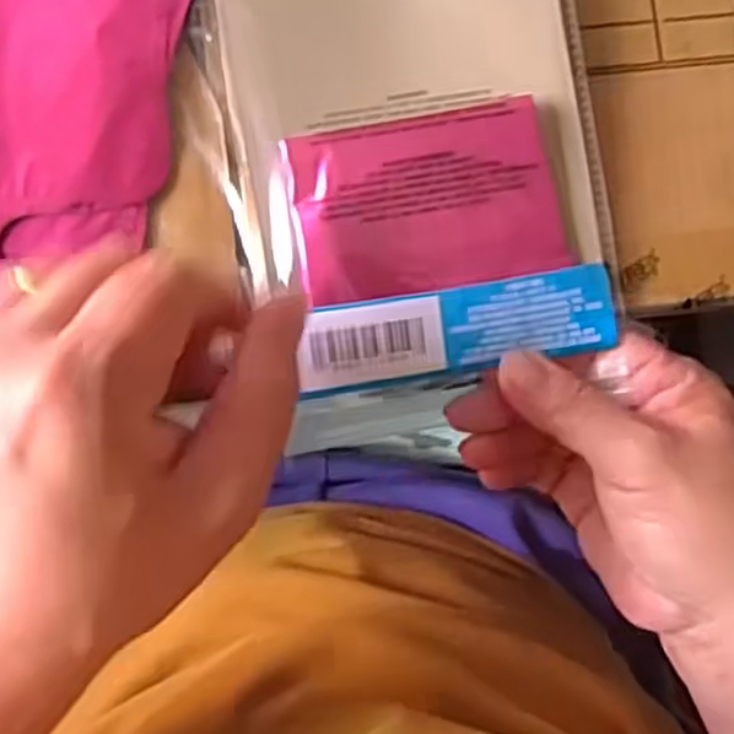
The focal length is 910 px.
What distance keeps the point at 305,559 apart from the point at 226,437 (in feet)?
0.555

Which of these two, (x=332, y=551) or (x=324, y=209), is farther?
(x=332, y=551)

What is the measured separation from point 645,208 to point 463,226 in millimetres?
70

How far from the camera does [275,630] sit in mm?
346

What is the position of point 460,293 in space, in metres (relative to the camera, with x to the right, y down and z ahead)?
(0.031, -0.024, 0.301)

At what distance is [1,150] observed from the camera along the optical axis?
29.4 centimetres

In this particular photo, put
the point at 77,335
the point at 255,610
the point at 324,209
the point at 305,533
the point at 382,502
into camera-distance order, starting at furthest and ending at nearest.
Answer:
1. the point at 382,502
2. the point at 305,533
3. the point at 255,610
4. the point at 324,209
5. the point at 77,335

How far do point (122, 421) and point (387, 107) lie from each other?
0.147 meters

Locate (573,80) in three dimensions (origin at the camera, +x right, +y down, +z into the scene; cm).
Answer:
(7.1, -9.8, 30.4)

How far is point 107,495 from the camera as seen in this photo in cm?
20.3

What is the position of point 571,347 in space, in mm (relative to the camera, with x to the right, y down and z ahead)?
(69, -7, 310)

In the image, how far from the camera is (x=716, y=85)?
32.1 cm

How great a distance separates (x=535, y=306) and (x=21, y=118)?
7.12 inches

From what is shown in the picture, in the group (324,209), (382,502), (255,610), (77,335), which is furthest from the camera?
(382,502)

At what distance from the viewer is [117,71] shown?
0.299 metres

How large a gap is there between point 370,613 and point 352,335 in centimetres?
11.5

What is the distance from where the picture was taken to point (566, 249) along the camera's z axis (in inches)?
12.03

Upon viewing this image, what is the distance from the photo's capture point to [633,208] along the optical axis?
31.9 cm

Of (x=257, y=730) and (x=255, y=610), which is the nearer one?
(x=257, y=730)

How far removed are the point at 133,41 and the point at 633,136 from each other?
17.7 centimetres

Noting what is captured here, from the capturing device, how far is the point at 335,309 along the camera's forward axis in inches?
11.70

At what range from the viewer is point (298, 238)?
11.78 inches
